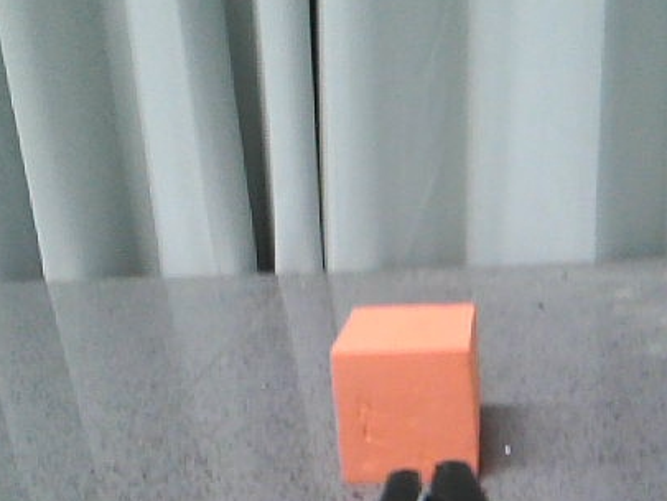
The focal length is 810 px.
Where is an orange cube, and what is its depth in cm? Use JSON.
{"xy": [404, 358], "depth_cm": 33.7}
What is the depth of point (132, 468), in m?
0.385
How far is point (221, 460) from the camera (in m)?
0.386
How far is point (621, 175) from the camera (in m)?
0.658
